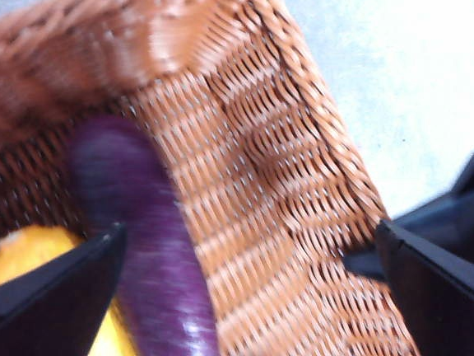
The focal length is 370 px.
Input: quick check: the eggplant left or right of the tool tip
Output: Left
